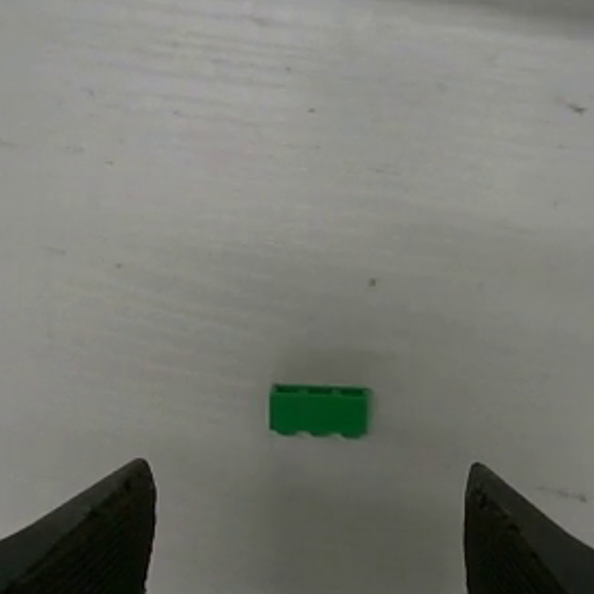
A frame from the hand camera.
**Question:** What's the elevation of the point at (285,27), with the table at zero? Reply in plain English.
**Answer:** Its height is 0 mm.

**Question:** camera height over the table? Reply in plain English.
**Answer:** It's 196 mm up.

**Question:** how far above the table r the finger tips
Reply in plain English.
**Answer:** The drop is 59 mm.

